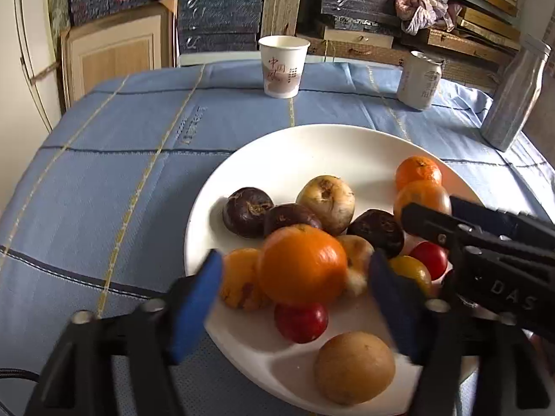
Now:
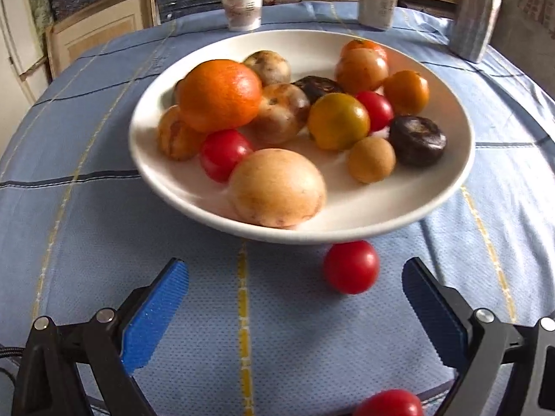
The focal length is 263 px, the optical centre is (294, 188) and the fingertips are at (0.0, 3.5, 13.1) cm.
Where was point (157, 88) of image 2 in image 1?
[205, 200]
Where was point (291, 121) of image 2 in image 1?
[363, 287]
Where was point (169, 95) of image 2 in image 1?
[217, 210]
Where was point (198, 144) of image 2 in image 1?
[269, 304]
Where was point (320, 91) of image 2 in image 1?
[385, 238]
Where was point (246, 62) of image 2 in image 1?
[311, 191]
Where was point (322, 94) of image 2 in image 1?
[389, 246]
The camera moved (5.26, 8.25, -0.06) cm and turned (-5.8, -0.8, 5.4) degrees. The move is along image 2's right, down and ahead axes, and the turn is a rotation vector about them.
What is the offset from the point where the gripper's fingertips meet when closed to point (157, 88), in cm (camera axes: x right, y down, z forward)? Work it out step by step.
Same point in image 1: (205, 200)
Lens distortion: too large to triangulate
Depth by eye ≈ 18.7 cm
Right of the camera ≈ -11.5 cm
Down from the camera ≈ -8.4 cm
From the fingertips = (right, down, depth) − fingertips = (-11.5, -8.4, 18.7) − (0.0, 3.5, 13.1) = (-11.5, -11.9, 5.6) cm
Would the fingertips close on that exact spot? no
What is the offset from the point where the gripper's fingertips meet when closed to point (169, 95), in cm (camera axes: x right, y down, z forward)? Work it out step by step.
Same point in image 1: (217, 210)
Lens distortion: too large to triangulate
Depth by eye ≈ 19.4 cm
Right of the camera ≈ -10.6 cm
Down from the camera ≈ -7.8 cm
From the fingertips = (right, down, depth) − fingertips = (-10.6, -7.8, 19.4) − (0.0, 3.5, 13.1) = (-10.6, -11.3, 6.3) cm
Would the fingertips close on that exact spot? no
